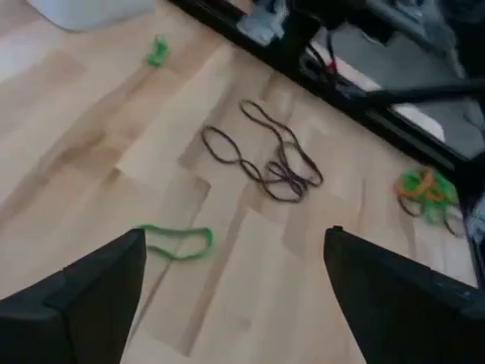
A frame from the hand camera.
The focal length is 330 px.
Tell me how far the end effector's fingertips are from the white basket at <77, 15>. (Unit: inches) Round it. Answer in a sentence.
The straight-line distance between the gripper tips and the white basket at <77, 15> is 15 inches.
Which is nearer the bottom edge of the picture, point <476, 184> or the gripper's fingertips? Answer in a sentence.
The gripper's fingertips are nearer the bottom of the picture than point <476, 184>.
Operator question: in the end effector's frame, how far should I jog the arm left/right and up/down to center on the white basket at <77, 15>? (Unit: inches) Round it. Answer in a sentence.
The in-plane displacement from the gripper axis to the white basket at <77, 15> amounts to 6 inches to the left and 4 inches up.
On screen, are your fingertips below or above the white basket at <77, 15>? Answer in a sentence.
The fingertips appear below the white basket at <77, 15> in the photo.
